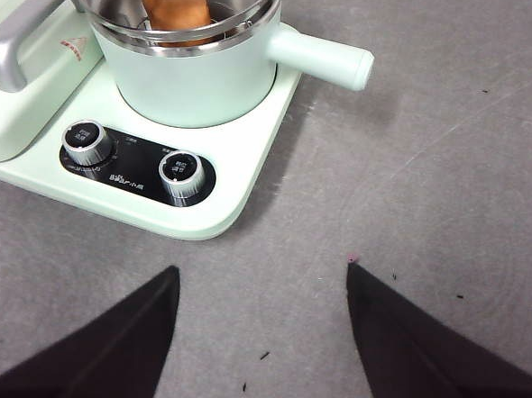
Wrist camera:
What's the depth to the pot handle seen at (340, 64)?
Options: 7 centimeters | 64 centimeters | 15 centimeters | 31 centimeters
31 centimeters
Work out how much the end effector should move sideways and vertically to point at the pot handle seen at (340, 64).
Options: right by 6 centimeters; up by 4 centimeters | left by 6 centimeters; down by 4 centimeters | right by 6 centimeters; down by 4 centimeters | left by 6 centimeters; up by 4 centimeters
right by 6 centimeters; up by 4 centimeters
